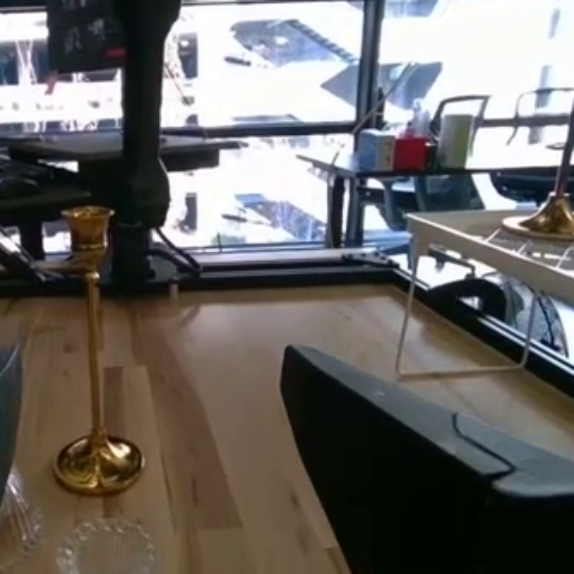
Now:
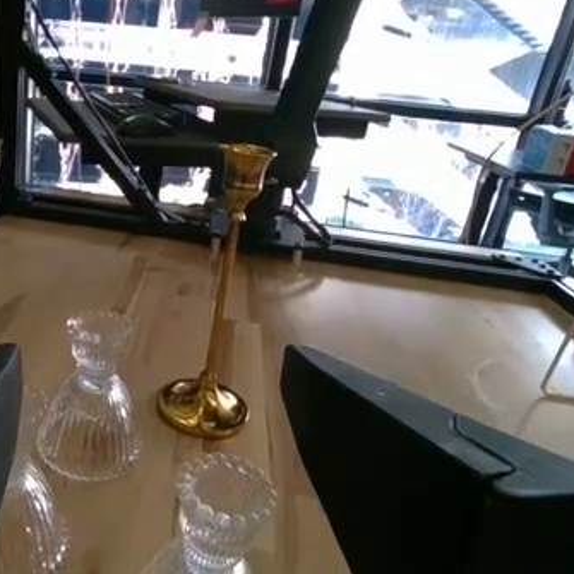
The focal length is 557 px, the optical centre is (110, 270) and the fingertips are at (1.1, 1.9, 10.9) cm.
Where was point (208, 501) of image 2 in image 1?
[88, 573]
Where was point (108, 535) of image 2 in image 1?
out of view
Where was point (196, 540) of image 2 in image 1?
out of view
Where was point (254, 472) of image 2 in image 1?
[132, 529]
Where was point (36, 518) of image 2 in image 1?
out of view
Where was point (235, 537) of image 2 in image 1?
out of view
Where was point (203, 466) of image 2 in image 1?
[81, 538]
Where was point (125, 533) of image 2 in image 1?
out of view
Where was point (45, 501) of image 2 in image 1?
out of view
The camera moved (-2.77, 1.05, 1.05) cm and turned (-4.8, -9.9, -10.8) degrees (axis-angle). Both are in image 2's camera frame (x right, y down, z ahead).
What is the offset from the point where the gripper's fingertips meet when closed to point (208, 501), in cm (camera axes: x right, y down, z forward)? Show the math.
In image 1: (88, 573)
Lens distortion: small
Corrected for the turn = (88, 573) rotated by (4.8, 9.9, 10.8) degrees = (133, 515)
Parallax in x = 133 − 208 = -75 px
Pixels from centre = 133 − 110 = 23 px
Depth = (focal length × move right − pixels from centre × move ahead) ÷ parallax = (557 × (-2.77) − 23 × 1.05) ÷ (-75) = (-1542.89 − 24.15) ÷ (-75) = -1567.04 ÷ (-75) = 20.9 cm
Right of the camera = (x − centre x) × depth ÷ focal length = (208 − 110) × 20.9 ÷ 557 = 3.7 cm
Down from the camera = (y − centre y) × depth ÷ focal length = (501 − 270) × 20.9 ÷ 557 = 8.7 cm
From the fingertips = (right, down, depth) − fingertips = (3.7, 8.7, 20.9) − (1.1, 1.9, 10.9) = (2.6, 6.8, 10.0) cm
Between the fingers? no
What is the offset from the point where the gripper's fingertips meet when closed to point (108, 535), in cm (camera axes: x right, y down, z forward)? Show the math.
In image 1: out of view, so can't triangulate
Estimated depth ≈ 29.3 cm
Right of the camera = (x − centre x) × depth ÷ focal length = (108 − 110) × 29.3 ÷ 557 = -0.1 cm
Down from the camera = (y − centre y) × depth ÷ focal length = (535 − 270) × 29.3 ÷ 557 = 13.9 cm
From the fingertips = (right, down, depth) − fingertips = (-0.1, 13.9, 29.3) − (1.1, 1.9, 10.9) = (-1.2, 12.0, 18.4) cm
Between the fingers? no
